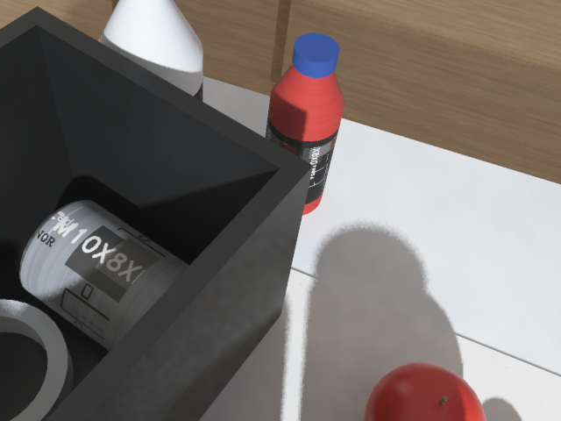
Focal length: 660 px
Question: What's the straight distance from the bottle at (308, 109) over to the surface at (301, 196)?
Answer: 11 cm

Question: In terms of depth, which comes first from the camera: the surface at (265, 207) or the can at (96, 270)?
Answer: the surface at (265, 207)

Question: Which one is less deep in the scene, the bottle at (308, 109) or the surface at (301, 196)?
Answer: the surface at (301, 196)

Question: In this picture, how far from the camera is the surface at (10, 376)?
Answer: 43 cm

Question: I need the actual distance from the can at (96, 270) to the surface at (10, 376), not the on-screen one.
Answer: 10 cm

